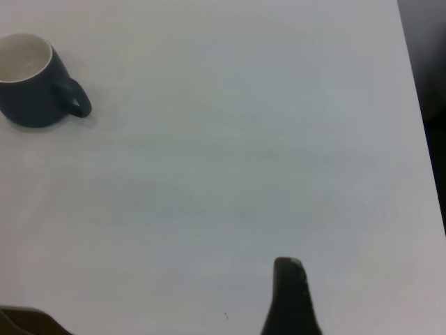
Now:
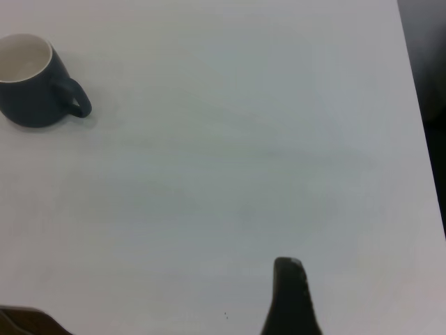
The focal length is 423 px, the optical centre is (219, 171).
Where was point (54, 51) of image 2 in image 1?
[54, 52]
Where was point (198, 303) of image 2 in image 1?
[198, 303]
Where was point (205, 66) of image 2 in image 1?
[205, 66]
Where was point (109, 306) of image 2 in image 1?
[110, 306]
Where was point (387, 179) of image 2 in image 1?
[387, 179]
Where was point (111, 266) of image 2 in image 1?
[112, 266]
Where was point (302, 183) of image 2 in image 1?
[302, 183]
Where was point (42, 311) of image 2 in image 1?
[42, 311]
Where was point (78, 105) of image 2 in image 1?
[78, 104]
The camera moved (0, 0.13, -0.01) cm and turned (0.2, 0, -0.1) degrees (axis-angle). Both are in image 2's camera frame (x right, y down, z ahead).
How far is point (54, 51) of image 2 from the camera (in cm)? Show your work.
Same point in image 1: (54, 52)
Lens distortion: small
Corrected for the turn = (54, 52) rotated by (-0.2, 0, 0.1) degrees = (54, 53)
Parallax in y = 53 - 51 = 2 px, too small to triangulate
Depth ~ 50.1 cm
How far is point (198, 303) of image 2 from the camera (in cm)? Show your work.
Same point in image 1: (198, 303)
Lens distortion: small
Corrected for the turn = (198, 303) rotated by (-0.2, 0, 0.1) degrees = (198, 305)
Parallax in y = 305 - 303 = 2 px, too small to triangulate
Depth ~ 45.5 cm
